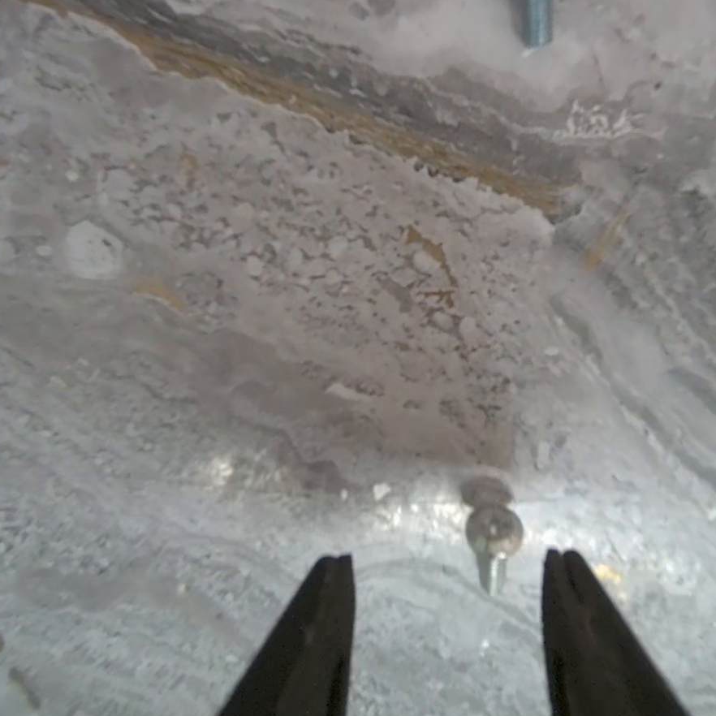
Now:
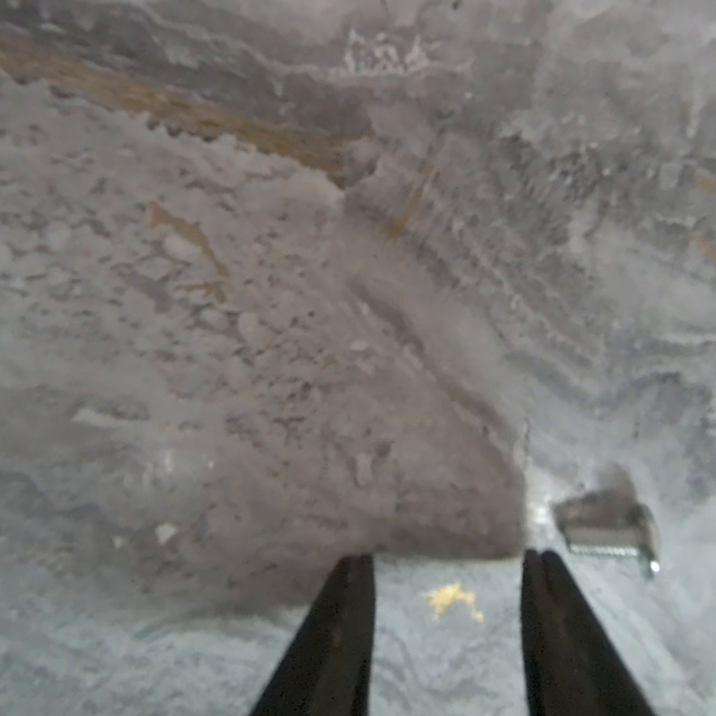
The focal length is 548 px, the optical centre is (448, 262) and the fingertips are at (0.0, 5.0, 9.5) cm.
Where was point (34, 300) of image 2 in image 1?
[313, 295]
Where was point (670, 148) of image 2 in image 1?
out of view
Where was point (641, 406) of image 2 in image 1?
out of view
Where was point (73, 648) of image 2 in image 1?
[297, 579]
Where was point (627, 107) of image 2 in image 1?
out of view
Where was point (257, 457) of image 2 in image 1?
[460, 436]
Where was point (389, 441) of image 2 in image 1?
[566, 433]
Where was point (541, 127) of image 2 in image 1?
[715, 185]
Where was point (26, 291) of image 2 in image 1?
[309, 287]
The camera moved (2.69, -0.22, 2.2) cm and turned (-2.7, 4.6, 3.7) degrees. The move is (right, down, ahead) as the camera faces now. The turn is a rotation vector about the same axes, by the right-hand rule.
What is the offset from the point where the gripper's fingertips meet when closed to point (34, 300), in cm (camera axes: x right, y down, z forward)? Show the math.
In image 1: (313, 295)
Lens distortion: small
With the camera's turn undone = (313, 295) rotated by (2.7, -4.6, -3.7) degrees = (267, 280)
Disparity in x = 267 - 34 = 233 px
Pixels from centre = 267 - 448 = -181 px
Depth = (focal length · move right - pixels from centre · move ahead) / disparity = (548 · 2.69 - (-181) · 2.2) / 233 = (1474.12 - (-398.2)) / 233 = 1872.32 / 233 = 8.0 cm
Right of the camera = (x - centre x) · depth / focal length = (34 - 448) · 8.0 / 548 = -6.0 cm
Down from the camera = (y - centre y) · depth / focal length = (300 - 262) · 8.0 / 548 = 0.6 cm
Offset = (right, down, depth) - fingertips = (-6.0, 0.6, 8.0) - (0.0, 5.0, 9.5) = (-6.0, -4.4, -1.5) cm
Would closing now pinch that exact spot? no
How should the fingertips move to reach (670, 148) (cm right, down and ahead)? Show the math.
In image 1: out of view, so can't triangulate
Depth by eye ≈ 8.9 cm
Right of the camera = (x - centre x) · depth / focal length = (670 - 448) · 8.9 / 548 = 3.6 cm
Down from the camera = (y - centre y) · depth / focal length = (148 - 262) · 8.9 / 548 = -1.9 cm
Offset = (right, down, depth) - fingertips = (3.6, -1.9, 8.9) - (0.0, 5.0, 9.5) = (3.6, -6.9, -0.6) cm
Would closing now pinch that exact spot? no
